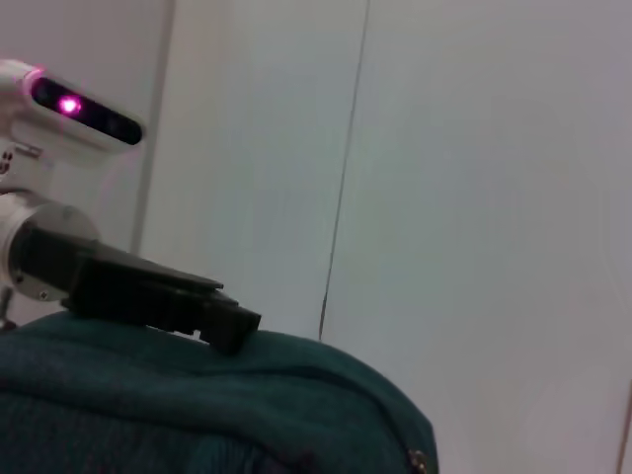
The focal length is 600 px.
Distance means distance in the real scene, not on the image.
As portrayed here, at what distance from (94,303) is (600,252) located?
362 mm

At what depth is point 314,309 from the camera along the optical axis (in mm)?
754

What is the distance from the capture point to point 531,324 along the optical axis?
1.613 ft

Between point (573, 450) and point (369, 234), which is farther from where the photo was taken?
point (369, 234)

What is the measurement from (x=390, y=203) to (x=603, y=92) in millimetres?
246

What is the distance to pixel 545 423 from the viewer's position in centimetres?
47.3

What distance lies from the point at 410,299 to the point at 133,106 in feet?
3.383

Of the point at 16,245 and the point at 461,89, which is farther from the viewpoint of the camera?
the point at 461,89

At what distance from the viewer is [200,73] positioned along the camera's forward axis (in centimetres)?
120.8

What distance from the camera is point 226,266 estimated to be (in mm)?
961

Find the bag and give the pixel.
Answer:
(198, 405)

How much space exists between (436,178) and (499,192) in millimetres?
79

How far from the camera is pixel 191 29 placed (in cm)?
127.3

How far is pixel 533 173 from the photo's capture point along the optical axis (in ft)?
1.654

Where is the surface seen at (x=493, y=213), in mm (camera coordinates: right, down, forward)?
(152, -23, 534)

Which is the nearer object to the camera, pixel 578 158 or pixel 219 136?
pixel 578 158

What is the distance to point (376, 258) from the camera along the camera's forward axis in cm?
66.1

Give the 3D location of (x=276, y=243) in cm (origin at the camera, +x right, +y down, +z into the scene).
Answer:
(-6.4, 0.5, 84.0)
